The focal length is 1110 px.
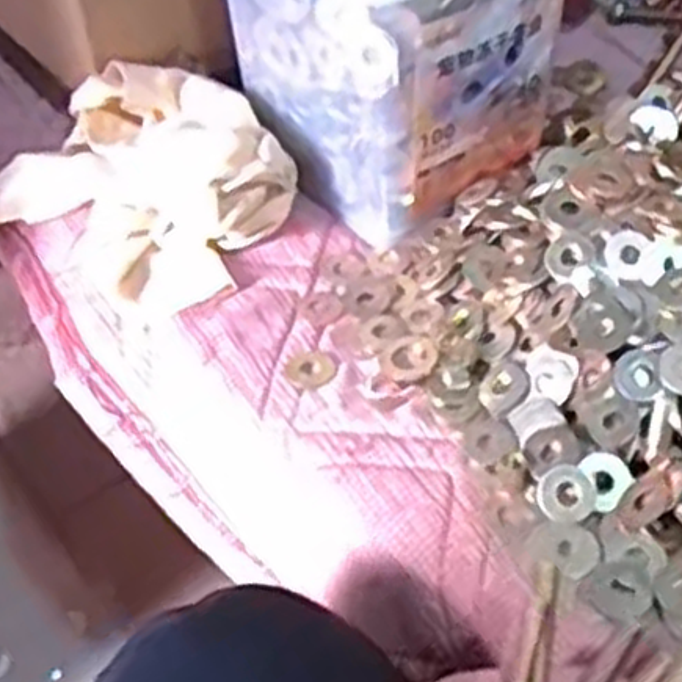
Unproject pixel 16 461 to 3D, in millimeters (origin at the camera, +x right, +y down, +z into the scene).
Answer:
(-312, 116, 1103)

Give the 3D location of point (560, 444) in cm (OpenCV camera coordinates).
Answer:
(9.7, 4.5, 48.3)

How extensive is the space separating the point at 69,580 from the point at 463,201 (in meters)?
0.60

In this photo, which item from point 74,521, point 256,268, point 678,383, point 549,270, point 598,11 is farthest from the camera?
point 74,521

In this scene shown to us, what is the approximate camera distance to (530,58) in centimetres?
58.0

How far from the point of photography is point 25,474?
1096mm

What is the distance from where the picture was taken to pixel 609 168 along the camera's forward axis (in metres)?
0.57

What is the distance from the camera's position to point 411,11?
516 mm

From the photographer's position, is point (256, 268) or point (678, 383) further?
point (256, 268)

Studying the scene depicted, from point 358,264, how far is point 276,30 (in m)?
0.13

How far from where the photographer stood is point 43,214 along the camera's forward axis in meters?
0.65

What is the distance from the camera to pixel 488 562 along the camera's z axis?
464mm

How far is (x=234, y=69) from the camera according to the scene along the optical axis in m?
0.64

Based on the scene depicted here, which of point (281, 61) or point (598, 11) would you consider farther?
point (598, 11)

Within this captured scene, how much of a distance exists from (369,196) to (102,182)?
0.491ft

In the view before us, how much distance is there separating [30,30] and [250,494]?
68.0 centimetres

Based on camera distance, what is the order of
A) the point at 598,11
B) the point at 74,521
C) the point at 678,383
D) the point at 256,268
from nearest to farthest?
the point at 678,383
the point at 256,268
the point at 598,11
the point at 74,521

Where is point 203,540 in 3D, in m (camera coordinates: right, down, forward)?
(-0.068, 0.099, 0.563)

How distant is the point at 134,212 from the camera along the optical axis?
1.977 feet

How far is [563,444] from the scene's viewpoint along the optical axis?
0.48m

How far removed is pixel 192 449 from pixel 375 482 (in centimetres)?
10.9

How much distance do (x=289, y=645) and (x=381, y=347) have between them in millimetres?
175

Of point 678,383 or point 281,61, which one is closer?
point 678,383
